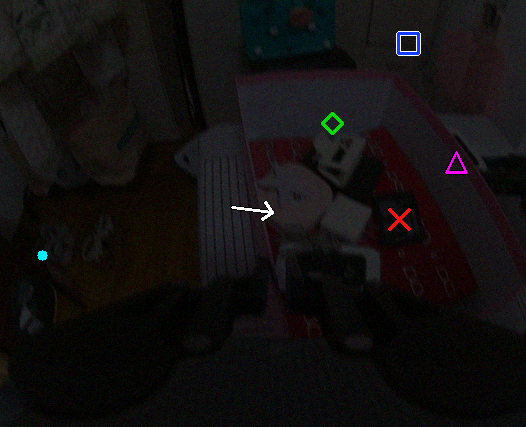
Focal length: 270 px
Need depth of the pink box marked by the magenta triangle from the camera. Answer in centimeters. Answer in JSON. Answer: {"answer_cm": 21.8}
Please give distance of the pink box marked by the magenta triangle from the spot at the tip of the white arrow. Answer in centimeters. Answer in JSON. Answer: {"answer_cm": 19.3}
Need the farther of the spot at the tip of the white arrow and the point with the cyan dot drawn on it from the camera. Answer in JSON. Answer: {"answer": "point with the cyan dot drawn on it"}
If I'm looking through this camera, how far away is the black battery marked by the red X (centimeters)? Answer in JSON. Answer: {"answer_cm": 26.0}
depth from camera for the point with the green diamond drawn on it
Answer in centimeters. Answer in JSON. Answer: {"answer_cm": 33.9}
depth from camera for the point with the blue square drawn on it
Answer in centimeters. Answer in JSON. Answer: {"answer_cm": 92.0}
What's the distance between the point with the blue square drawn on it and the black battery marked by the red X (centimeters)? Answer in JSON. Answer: {"answer_cm": 111.9}
